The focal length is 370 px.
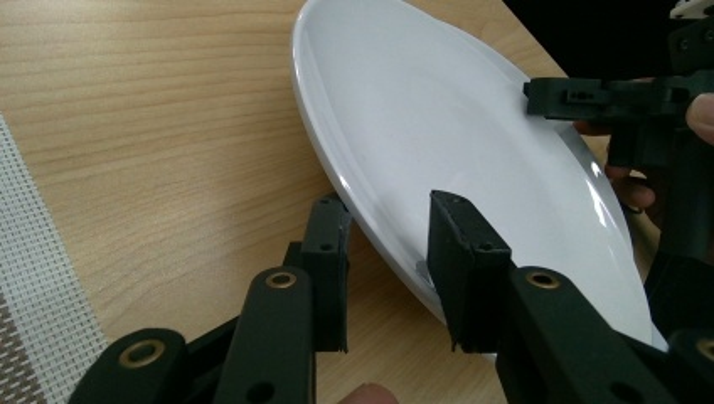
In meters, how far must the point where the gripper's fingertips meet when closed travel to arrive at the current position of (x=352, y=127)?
0.053

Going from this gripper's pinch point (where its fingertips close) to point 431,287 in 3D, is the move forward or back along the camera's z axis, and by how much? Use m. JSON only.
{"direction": "back", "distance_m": 0.018}

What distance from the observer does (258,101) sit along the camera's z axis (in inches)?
6.45

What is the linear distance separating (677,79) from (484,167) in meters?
0.117

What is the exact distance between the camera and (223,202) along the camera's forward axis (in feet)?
0.432

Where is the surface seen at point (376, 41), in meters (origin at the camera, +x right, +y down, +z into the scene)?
(0.010, -0.082, 0.186)

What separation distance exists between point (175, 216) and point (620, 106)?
0.814 ft

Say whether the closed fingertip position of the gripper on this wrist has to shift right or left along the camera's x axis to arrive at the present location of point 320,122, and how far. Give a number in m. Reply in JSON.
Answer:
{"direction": "left", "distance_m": 0.021}

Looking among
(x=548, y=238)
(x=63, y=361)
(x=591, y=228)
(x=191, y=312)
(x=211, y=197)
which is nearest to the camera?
(x=63, y=361)

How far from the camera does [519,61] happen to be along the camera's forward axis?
363 millimetres

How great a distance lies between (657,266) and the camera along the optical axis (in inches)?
10.77

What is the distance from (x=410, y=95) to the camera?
192 millimetres

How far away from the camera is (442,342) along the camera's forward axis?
0.490 feet

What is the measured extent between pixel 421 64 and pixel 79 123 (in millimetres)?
165

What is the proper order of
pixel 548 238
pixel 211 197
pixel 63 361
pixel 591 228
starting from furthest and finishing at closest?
1. pixel 591 228
2. pixel 548 238
3. pixel 211 197
4. pixel 63 361

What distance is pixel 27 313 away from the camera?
90mm

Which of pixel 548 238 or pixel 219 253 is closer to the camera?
pixel 219 253

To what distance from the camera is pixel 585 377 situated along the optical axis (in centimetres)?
4.6

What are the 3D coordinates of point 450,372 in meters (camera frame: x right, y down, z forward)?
(0.037, 0.068, 0.144)

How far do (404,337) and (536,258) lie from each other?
0.093m

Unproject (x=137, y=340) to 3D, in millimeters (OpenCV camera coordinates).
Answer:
(-34, 21, 56)

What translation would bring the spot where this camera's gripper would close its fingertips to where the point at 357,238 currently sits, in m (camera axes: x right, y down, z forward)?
(-0.009, 0.008, 0.040)

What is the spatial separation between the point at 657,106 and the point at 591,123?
0.165 feet

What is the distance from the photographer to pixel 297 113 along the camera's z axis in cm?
17.3

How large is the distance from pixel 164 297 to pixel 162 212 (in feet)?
0.092

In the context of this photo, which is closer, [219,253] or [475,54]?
[219,253]
